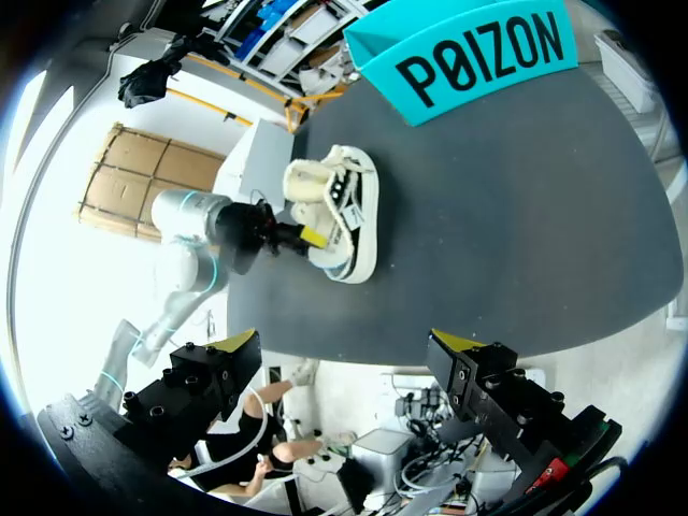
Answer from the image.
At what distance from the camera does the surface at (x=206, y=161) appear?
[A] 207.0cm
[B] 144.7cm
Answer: [B] 144.7cm
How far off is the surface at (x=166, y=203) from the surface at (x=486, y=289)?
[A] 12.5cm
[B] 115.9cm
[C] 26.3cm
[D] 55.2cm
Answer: [D] 55.2cm
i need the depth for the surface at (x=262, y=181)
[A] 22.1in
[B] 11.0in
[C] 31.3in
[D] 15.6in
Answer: [A] 22.1in
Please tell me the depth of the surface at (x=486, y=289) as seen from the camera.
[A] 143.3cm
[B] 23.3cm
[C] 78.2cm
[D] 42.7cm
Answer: [B] 23.3cm
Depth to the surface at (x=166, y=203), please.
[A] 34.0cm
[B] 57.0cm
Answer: [A] 34.0cm
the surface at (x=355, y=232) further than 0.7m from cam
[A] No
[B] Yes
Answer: [A] No
